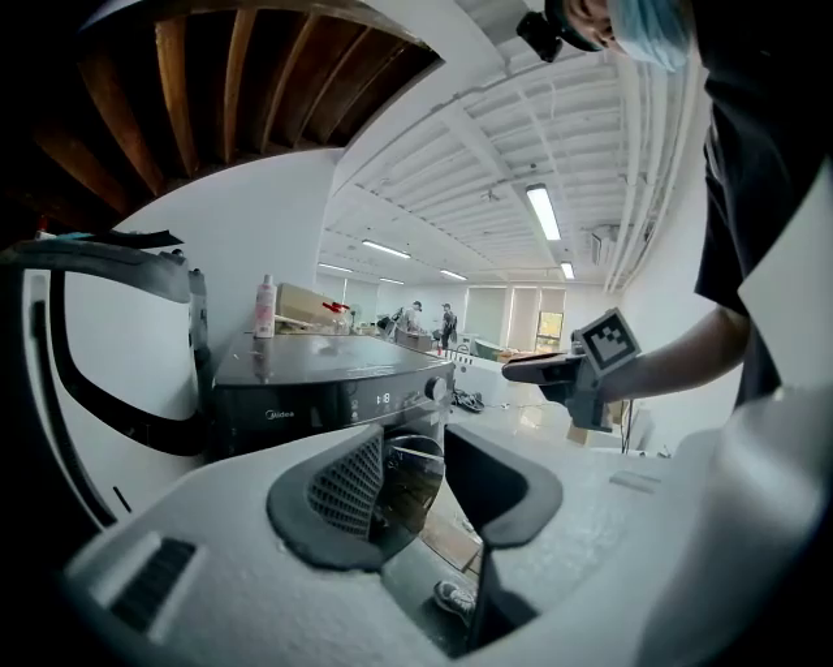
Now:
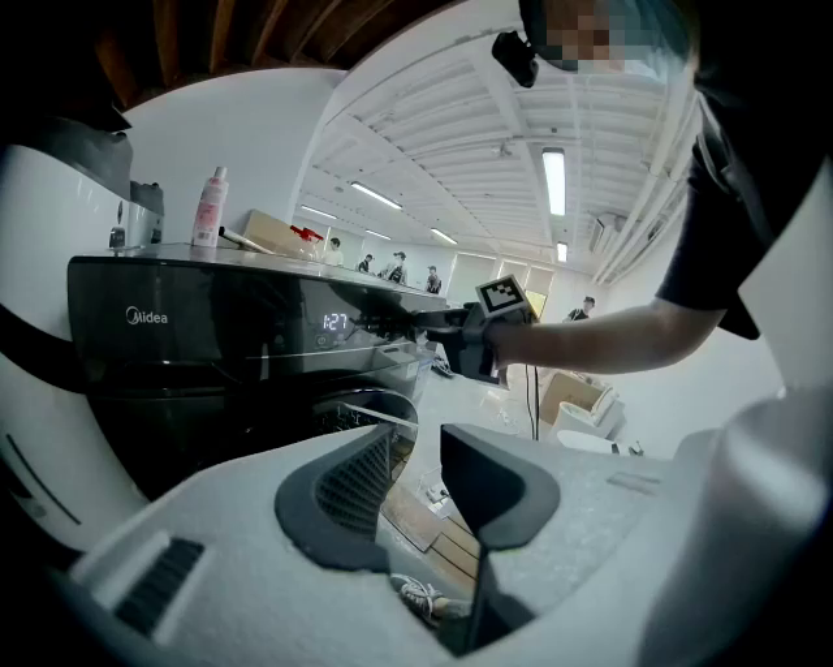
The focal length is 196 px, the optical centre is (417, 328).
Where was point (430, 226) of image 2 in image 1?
[439, 267]
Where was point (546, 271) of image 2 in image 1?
[557, 290]
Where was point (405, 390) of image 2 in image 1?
[432, 433]
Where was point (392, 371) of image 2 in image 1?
[422, 419]
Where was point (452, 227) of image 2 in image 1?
[459, 265]
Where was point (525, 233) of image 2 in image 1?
[528, 259]
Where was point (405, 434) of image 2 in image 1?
[434, 469]
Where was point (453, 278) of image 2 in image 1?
[468, 311]
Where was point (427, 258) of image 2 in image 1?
[440, 296]
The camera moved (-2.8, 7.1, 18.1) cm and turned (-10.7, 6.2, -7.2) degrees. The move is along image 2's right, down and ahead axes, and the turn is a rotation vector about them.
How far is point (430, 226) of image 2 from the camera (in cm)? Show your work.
In image 1: (439, 267)
Lens distortion: small
Without the rotation = (439, 267) rotated by (10.7, -6.2, 7.2) degrees = (429, 227)
Parallax in x = 429 - 430 = -1 px, too small to triangulate
Depth ≈ 495.2 cm
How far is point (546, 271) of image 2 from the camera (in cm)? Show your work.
In image 1: (557, 290)
Lens distortion: too large to triangulate
Depth ≈ 470.3 cm
